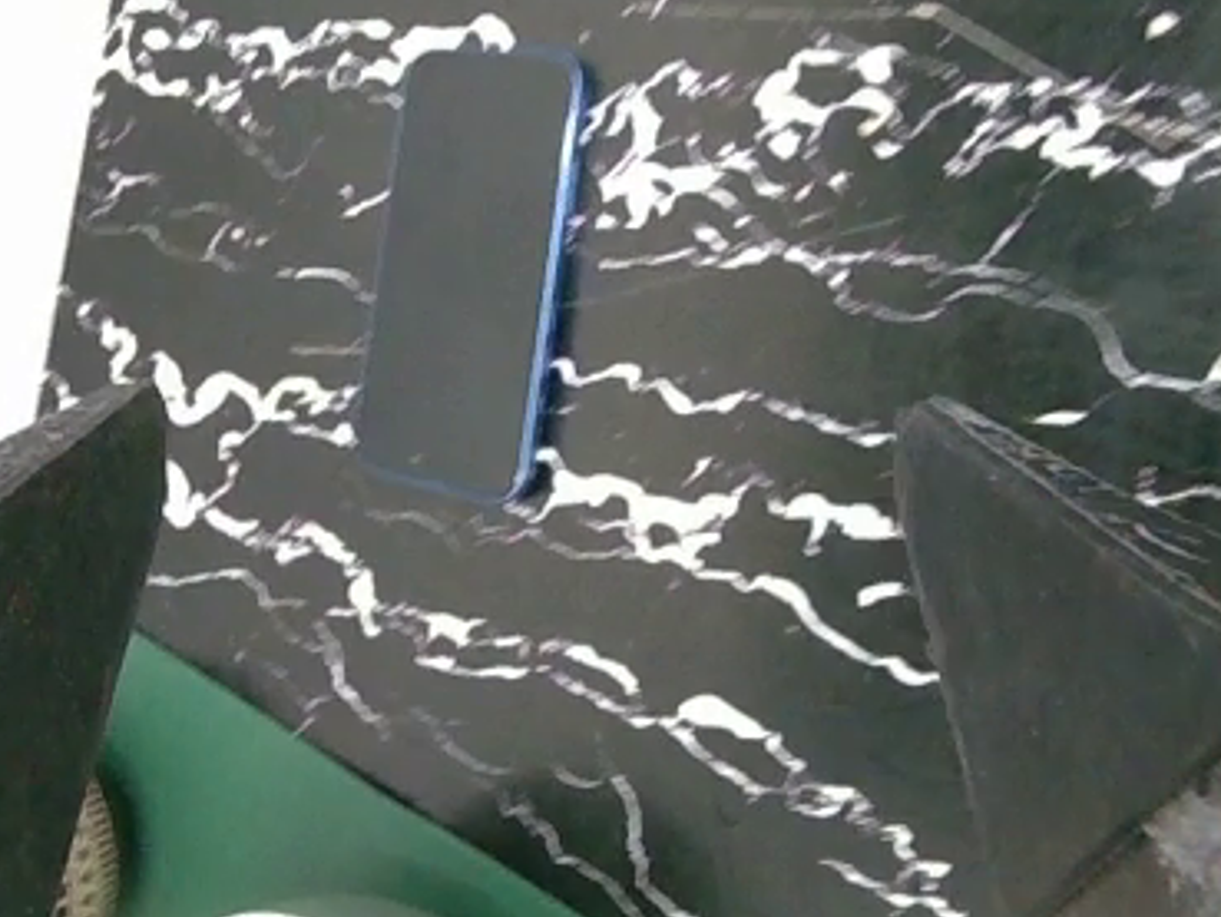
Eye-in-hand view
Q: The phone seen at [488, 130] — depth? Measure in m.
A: Approximately 0.428 m.
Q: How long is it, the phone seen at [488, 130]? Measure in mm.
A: Approximately 145 mm.
